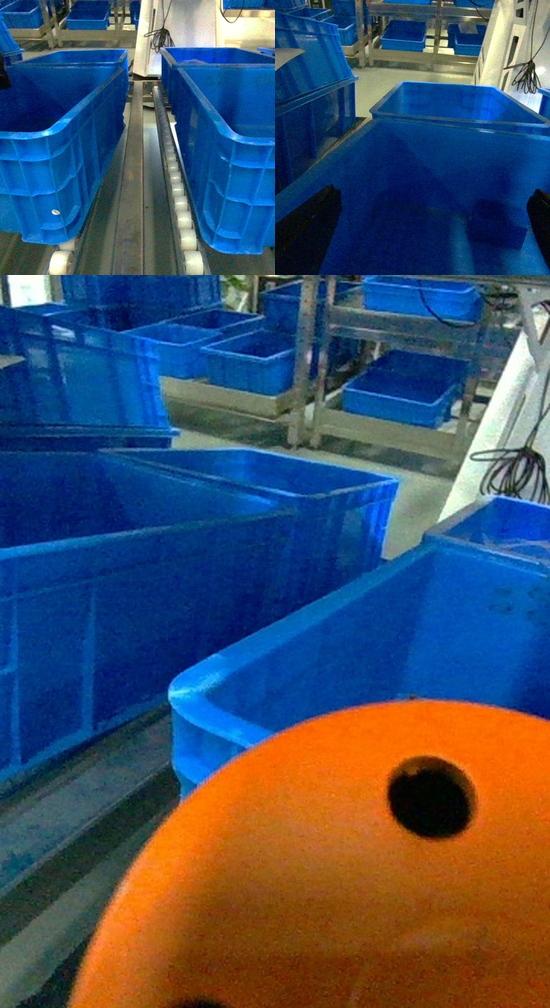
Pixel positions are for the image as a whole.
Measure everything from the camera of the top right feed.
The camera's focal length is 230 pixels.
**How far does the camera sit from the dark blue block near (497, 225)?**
0.329m.

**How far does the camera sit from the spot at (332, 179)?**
0.240m.

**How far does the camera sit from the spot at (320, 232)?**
0.085m.

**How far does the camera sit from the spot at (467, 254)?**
0.325m.

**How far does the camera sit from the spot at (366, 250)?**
0.325m.

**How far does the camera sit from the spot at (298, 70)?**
0.491m.

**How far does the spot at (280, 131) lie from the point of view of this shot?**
0.411m.

